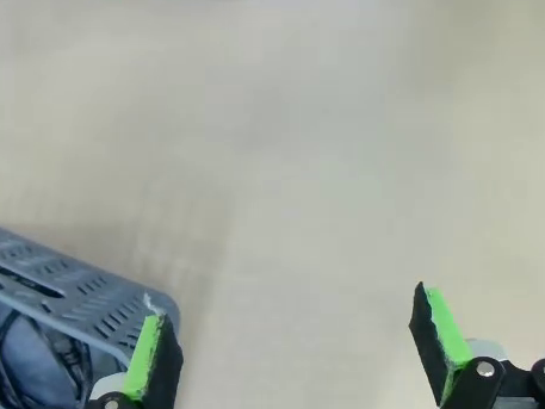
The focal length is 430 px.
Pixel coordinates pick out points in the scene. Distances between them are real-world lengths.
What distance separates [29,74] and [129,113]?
0.336 ft

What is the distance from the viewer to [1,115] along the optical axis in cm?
31.1

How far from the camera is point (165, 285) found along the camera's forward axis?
31.5 centimetres

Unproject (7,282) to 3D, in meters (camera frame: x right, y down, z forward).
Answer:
(-0.152, 0.044, 0.213)

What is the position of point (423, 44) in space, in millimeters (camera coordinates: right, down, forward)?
(113, -122, 299)

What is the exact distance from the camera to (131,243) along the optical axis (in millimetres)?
314

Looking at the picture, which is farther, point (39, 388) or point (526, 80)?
point (39, 388)

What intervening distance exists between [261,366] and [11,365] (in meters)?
0.228

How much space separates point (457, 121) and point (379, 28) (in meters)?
0.092

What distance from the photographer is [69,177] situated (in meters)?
0.312

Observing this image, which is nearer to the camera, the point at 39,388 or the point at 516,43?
the point at 516,43

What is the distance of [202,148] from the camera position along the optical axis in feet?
1.011

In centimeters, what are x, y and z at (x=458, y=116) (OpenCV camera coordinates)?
(14.0, -6.7, 30.2)

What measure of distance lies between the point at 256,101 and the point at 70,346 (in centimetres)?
23.2

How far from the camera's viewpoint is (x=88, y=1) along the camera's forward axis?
0.995ft

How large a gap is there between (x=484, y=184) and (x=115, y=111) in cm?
28.7

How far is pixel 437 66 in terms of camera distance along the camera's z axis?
0.300 meters

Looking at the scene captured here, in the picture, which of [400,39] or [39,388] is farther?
[39,388]

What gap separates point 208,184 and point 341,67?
0.129 m

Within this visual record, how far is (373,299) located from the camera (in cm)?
31.2

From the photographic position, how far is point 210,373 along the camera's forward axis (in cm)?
31.9
